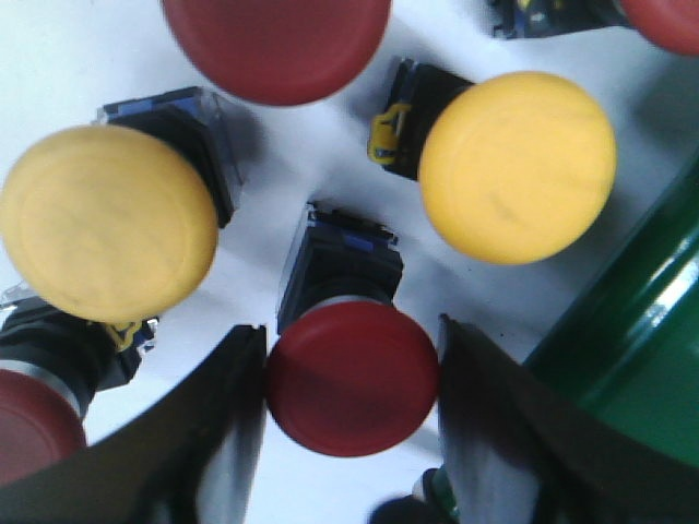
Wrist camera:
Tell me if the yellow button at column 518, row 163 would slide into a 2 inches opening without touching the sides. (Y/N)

Y

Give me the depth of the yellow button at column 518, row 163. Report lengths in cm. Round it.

It's 10 centimeters away.

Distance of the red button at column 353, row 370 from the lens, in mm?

The depth is 113 millimeters.

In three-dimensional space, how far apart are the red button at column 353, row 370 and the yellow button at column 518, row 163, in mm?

Roughly 53 millimeters in a straight line.

